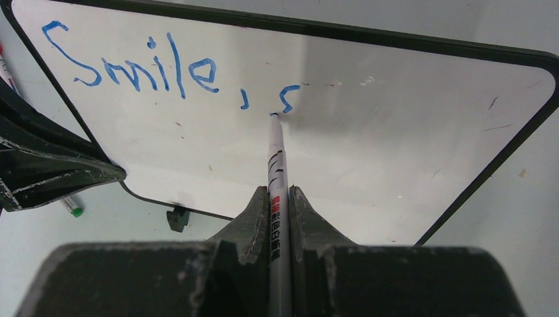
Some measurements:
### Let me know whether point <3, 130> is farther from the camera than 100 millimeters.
Yes.

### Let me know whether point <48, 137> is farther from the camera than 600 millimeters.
No.

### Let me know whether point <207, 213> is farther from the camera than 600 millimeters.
No.

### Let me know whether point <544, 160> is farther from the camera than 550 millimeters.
No.

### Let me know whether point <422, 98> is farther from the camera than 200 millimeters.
No.

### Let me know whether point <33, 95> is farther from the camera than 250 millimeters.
Yes.

